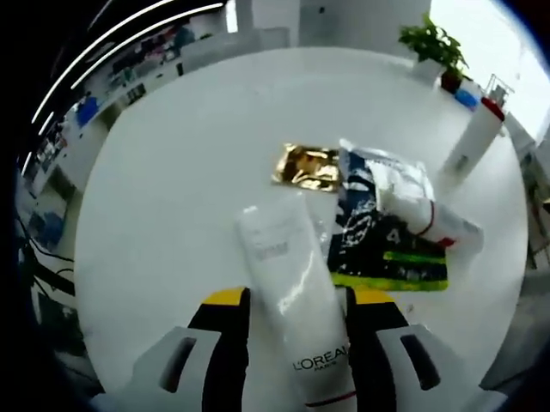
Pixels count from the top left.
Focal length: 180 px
3D dist the surface at column 205, row 275 to the surface at column 200, row 153 (inches) ... 6.2
more distant of the surface at column 155, row 206 / the surface at column 200, row 153 ... surface at column 200, row 153
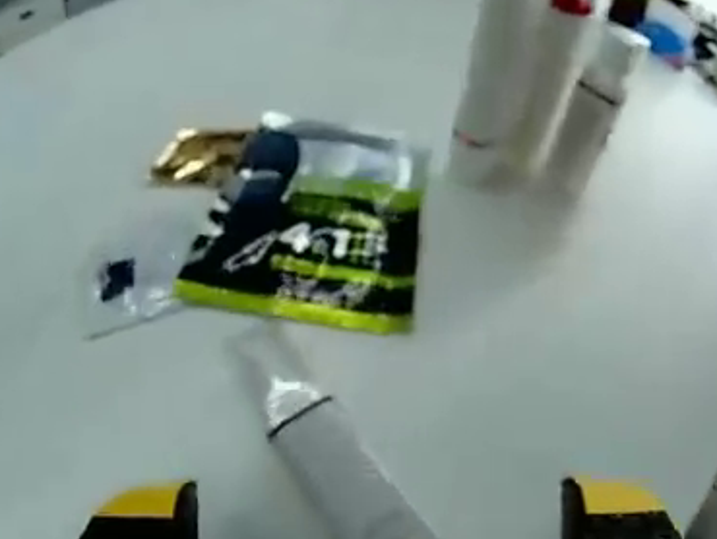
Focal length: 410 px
3D dist the surface at column 272, row 293 to the surface at column 394, row 388 (inches) ... 2.8
more distant of the surface at column 167, row 299 / the surface at column 384, row 204 ... surface at column 384, row 204
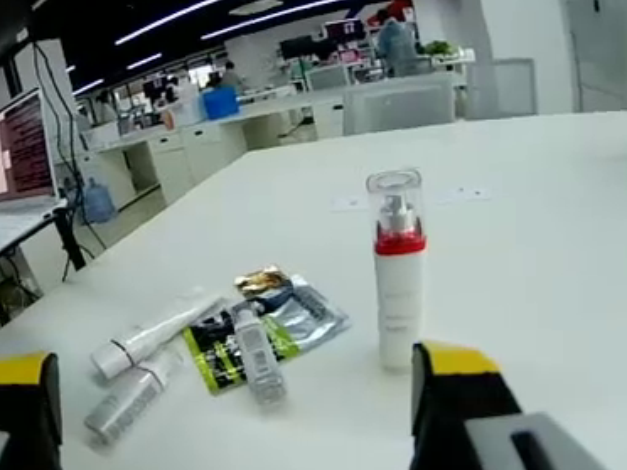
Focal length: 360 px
3D dist the surface at column 496, row 32 to the surface at column 219, row 49 (inches) ... 163.9
more distant of the surface at column 206, row 164 / the surface at column 218, row 373 ... surface at column 206, row 164
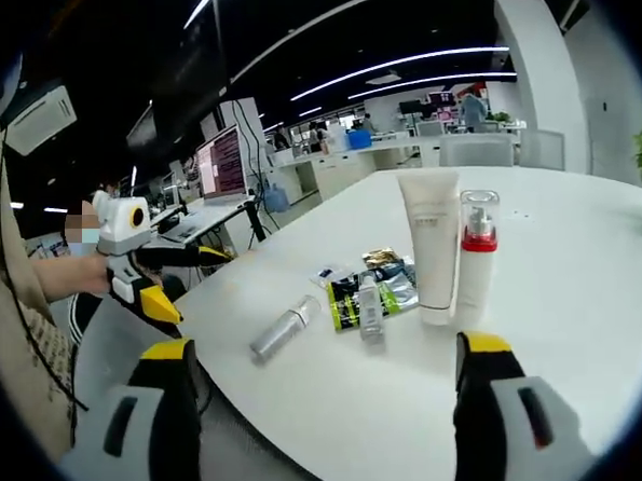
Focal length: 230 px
3D dist the surface at column 215, row 387 to the surface at column 505, row 149 (inches) ... 54.1
more distant of the surface at column 251, row 63 / the surface at column 215, row 387 ... surface at column 251, row 63
